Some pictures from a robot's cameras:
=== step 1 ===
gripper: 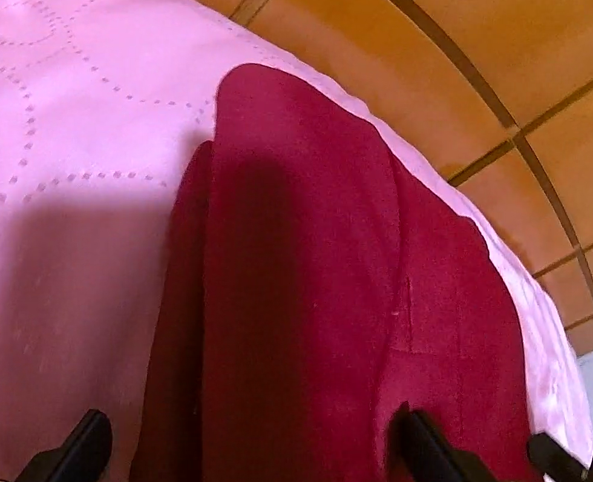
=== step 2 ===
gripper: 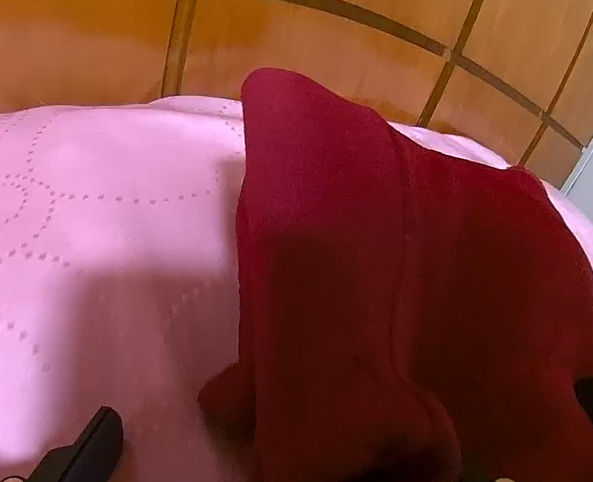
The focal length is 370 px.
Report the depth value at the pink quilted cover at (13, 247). 0.148 meters
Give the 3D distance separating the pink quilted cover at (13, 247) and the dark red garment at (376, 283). 0.169 meters
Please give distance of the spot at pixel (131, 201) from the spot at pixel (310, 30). 0.305 meters
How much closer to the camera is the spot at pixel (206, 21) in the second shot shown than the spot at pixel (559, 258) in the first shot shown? 0.343 meters
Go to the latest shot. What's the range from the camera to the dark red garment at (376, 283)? 0.114 meters
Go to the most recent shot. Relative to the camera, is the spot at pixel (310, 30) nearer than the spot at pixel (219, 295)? No
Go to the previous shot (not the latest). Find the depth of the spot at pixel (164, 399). 0.094 meters
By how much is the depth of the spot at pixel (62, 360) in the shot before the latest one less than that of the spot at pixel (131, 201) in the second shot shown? 0.100 meters
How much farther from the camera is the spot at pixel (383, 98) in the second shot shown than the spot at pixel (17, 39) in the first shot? 0.344 meters
